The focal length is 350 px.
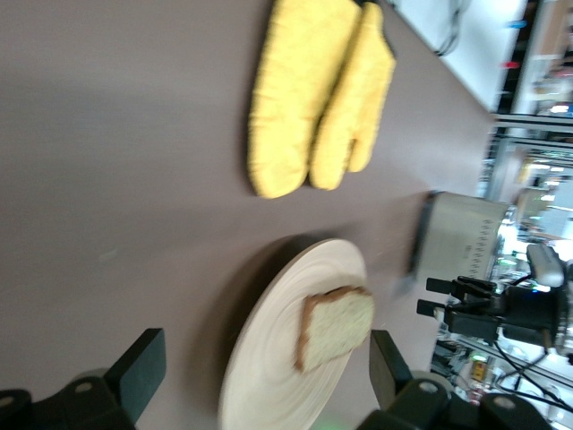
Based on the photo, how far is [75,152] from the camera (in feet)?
0.722

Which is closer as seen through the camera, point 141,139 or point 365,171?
point 141,139

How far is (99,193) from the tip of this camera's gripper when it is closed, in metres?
0.163

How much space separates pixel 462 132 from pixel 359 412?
80.3cm

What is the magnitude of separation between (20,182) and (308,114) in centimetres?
26.7

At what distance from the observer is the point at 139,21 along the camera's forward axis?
0.758 ft

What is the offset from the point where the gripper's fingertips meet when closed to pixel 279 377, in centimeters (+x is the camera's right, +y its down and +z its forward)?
(-0.3, 15.3, 30.6)

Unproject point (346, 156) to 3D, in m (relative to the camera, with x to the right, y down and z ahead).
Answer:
(0.080, -0.087, 0.481)

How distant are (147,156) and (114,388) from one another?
7.30 inches

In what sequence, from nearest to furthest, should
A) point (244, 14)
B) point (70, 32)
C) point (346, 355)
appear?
point (70, 32), point (244, 14), point (346, 355)

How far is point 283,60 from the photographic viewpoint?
1.072 ft

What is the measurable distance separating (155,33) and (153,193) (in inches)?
4.50

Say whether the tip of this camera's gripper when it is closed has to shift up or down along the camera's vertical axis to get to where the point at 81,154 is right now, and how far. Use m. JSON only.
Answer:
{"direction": "up", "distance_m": 0.104}

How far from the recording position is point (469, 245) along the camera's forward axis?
0.794 metres

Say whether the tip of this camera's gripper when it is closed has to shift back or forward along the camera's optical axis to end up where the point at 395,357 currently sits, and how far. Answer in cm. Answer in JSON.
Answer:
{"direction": "back", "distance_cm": 4.0}

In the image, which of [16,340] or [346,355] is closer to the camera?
[16,340]

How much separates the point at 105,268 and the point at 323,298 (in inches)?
11.89

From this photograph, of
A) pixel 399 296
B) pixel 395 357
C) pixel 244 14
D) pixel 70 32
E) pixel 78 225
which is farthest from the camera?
pixel 399 296

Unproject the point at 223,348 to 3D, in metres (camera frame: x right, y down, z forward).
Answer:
(-0.073, 0.143, 0.382)

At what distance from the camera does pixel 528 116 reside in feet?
4.100

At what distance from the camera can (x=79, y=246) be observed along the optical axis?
236 mm

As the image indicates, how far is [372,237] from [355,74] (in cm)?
32.4

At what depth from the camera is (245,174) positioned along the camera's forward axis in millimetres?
346

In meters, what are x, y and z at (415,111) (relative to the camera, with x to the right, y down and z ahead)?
(0.244, -0.207, 0.666)

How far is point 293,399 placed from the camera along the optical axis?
0.502 m

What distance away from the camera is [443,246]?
2.744 feet

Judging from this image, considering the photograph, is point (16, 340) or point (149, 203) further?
point (149, 203)
